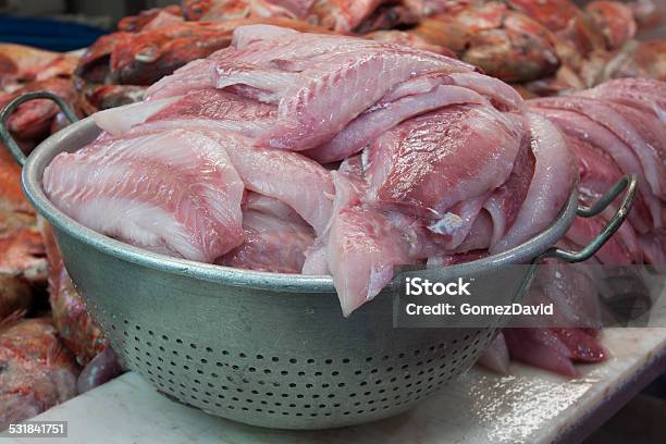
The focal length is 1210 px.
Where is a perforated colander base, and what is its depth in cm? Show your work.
Pixel: (294, 379)
Edge pixels: (127, 366), (457, 375)
Apparent size = sqrt((457 - 127)^2 + (375 - 366)^2) = 330 px
True size: about 22.3 cm
Distance from the camera = focal length * true size / apparent size = 1210 * 22.3 / 330 = 81.8 cm
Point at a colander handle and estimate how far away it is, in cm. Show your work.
Pixel: (609, 225)
Edge pixels: (564, 260), (637, 180)
Apparent size = sqrt((637 - 564)^2 + (260 - 180)^2) = 108 px
True size: about 7.4 cm
Distance from the camera = focal length * true size / apparent size = 1210 * 7.4 / 108 = 82.9 cm
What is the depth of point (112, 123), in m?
0.898
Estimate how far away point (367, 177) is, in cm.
80.2
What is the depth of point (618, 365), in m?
0.999
